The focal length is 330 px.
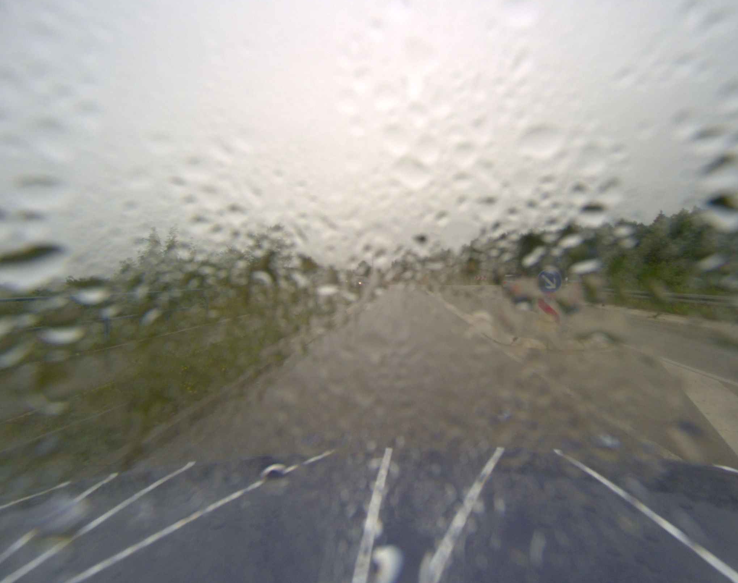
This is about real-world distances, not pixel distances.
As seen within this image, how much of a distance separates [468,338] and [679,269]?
3119cm

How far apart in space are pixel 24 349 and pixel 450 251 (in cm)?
2767

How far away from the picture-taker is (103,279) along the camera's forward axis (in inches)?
653

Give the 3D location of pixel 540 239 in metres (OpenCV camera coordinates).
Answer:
(36.29, -10.85, 66.86)

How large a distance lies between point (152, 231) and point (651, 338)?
17.5m

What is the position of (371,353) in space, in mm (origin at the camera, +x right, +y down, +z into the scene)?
(87, 1390, 7441)

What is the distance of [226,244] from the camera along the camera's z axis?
46261 millimetres

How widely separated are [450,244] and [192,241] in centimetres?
2180

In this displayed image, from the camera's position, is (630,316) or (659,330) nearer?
(659,330)

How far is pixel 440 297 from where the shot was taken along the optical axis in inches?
916

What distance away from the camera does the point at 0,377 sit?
5.96 metres

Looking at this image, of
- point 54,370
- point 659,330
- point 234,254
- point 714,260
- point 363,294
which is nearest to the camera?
point 54,370

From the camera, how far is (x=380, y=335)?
32.9 feet

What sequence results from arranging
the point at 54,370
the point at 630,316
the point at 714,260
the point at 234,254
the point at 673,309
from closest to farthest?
1. the point at 54,370
2. the point at 673,309
3. the point at 630,316
4. the point at 234,254
5. the point at 714,260

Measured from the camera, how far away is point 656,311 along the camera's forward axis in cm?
1303

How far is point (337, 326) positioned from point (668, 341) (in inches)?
380

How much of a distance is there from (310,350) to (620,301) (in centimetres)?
1622

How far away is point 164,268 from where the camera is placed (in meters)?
13.2

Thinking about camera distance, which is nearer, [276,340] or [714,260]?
[276,340]

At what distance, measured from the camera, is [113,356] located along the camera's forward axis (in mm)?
8088

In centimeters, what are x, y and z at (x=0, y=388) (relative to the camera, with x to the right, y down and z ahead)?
(-607, 160, 591)

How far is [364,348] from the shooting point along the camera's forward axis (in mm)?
8127

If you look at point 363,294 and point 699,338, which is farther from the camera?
point 363,294
